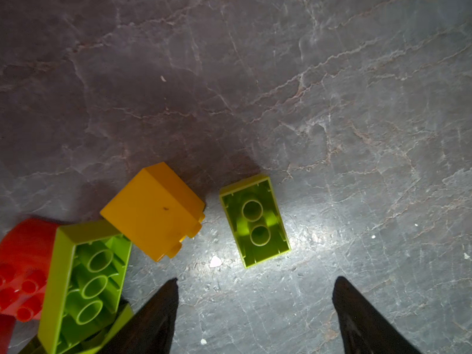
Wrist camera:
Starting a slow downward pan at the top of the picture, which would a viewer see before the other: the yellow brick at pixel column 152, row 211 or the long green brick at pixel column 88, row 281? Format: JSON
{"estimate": "the yellow brick"}
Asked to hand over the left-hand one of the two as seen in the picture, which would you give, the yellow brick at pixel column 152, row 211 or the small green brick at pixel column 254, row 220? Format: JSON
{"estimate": "the yellow brick"}
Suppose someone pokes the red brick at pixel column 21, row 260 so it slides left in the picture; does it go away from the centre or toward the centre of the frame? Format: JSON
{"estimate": "away from the centre"}
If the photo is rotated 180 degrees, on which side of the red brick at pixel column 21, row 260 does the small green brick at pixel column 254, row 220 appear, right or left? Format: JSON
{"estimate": "left"}
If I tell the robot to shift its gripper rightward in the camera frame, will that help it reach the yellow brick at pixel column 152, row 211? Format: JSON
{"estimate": "no"}
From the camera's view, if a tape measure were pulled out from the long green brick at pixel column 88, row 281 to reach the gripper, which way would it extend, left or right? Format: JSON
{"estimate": "right"}
